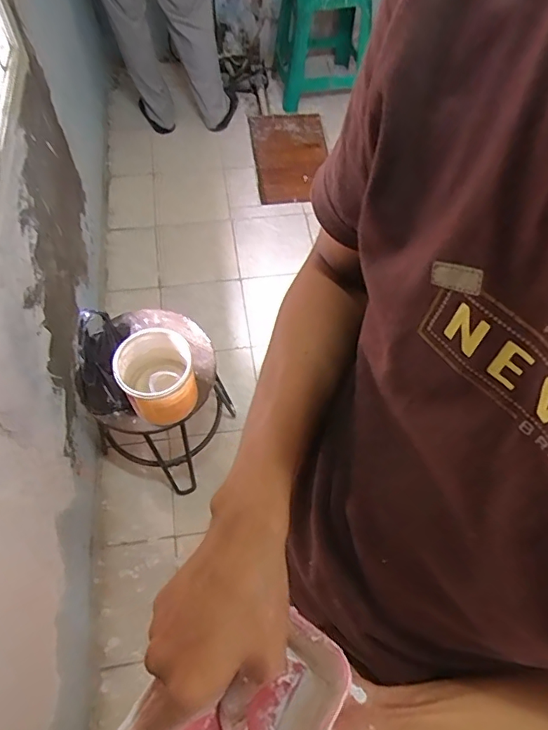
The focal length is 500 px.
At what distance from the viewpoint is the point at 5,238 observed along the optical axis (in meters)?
1.064

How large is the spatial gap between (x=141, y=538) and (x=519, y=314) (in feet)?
4.613

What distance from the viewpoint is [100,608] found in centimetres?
134.0

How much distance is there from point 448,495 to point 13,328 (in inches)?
40.40

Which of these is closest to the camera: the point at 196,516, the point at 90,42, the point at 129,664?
the point at 129,664

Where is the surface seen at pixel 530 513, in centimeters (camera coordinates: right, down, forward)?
(12.3, 7.1, 24.1)

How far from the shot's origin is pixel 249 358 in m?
1.728

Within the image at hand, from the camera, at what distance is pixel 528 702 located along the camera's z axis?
1.108 feet

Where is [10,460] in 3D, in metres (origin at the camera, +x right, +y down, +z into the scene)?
(-0.499, 0.181, 0.941)

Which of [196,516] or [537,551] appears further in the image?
[196,516]

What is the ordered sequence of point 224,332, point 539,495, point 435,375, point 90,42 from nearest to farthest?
point 539,495 < point 435,375 < point 224,332 < point 90,42

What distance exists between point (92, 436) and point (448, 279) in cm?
140.8

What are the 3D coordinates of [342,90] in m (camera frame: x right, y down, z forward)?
(0.347, -1.399, 2.591)

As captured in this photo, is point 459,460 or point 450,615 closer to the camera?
point 459,460

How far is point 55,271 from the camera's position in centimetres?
139.5

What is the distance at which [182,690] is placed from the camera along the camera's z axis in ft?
0.902

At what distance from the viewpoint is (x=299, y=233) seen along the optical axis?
2019 mm

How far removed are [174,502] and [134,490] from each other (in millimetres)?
127

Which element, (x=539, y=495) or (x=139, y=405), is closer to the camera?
(x=539, y=495)

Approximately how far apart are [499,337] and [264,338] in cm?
157.6

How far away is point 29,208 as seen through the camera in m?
1.232

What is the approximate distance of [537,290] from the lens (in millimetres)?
203

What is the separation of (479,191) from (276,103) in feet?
8.680
